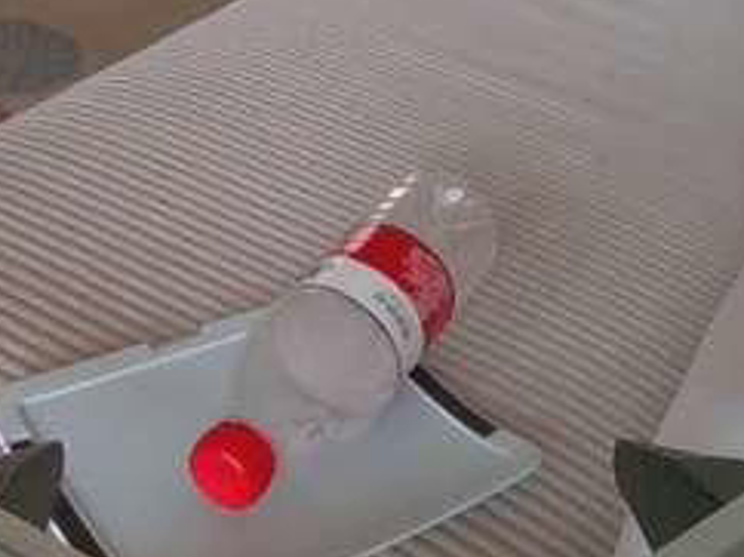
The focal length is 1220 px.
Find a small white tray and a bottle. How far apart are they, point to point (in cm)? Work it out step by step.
Small white tray: pixel (130, 410), depth ~ 52.6 cm
Bottle: pixel (342, 340), depth ~ 51.4 cm
Difference across the image ~ 9.7 cm
Depth difference = 52.6 - 51.4 = 1.2 cm
Total distance = sqrt(difference across the image**2 + depth difference**2) = sqrt(9.7**2 + 1.2**2) = 9.8 cm
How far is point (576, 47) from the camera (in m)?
0.919
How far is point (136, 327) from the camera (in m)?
0.581
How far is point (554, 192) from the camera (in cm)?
73.4
